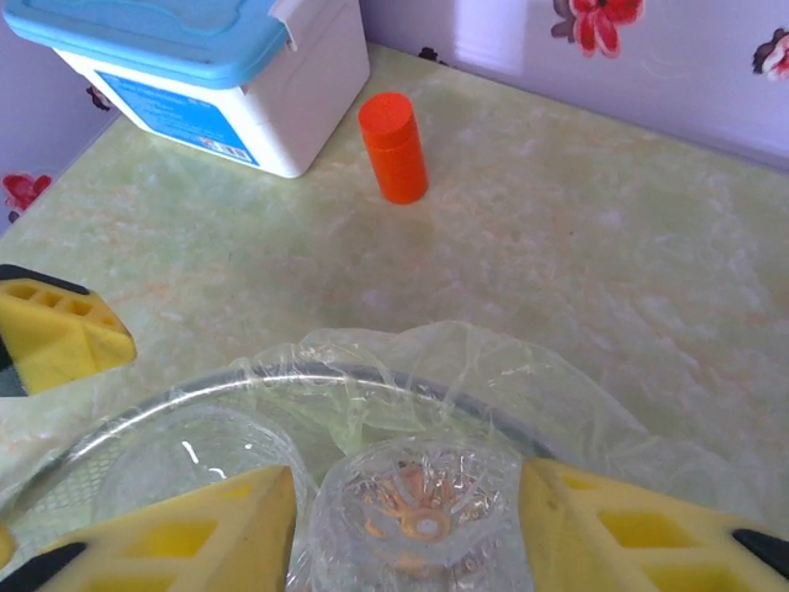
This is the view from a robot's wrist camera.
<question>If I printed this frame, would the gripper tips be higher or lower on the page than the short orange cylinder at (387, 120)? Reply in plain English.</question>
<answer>In the frame, the gripper tips appear lower than the short orange cylinder at (387, 120).</answer>
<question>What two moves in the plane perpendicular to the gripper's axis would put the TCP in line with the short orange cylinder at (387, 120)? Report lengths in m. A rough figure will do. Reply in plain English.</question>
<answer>The alignment correction needed for the short orange cylinder at (387, 120) in the gripper's frame is 0.01m left and 0.04m up.</answer>
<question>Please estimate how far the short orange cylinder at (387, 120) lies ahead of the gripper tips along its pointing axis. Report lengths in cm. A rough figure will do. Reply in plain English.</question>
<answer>The along-axis distance from the fingertips to the short orange cylinder at (387, 120) works out to 39cm.</answer>
